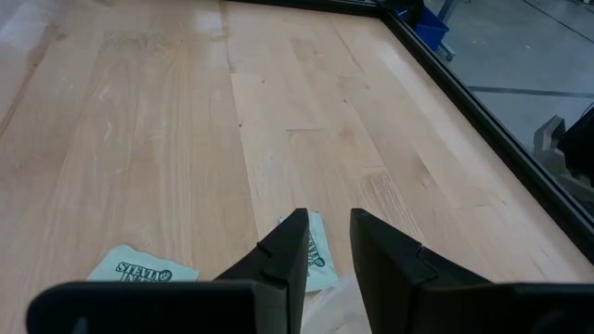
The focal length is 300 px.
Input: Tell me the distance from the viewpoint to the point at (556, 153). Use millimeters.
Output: 1628 millimeters
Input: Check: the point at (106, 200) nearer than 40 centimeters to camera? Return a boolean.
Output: true
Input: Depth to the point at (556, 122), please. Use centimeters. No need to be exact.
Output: 178 centimeters
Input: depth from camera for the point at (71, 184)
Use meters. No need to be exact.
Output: 0.22 meters
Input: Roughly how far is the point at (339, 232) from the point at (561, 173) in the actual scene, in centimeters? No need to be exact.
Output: 194 centimeters
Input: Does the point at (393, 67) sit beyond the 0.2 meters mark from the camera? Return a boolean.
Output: true
